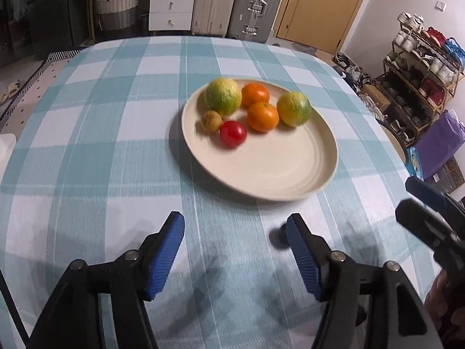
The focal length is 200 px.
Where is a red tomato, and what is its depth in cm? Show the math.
Pixel: (232, 131)
Edge pixels: (223, 123), (242, 142)
Size in the image = sqrt((242 - 223)^2 + (142 - 123)^2) = 27 px
Physical size ≈ 3.3 cm
Distance = focal length * physical size / size in the image = 200 * 3.3 / 27 = 24.4 cm
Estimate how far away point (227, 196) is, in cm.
22.3
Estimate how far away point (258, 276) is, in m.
0.177
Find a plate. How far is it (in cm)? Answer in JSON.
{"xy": [286, 162], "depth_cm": 26.4}
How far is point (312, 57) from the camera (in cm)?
56.9
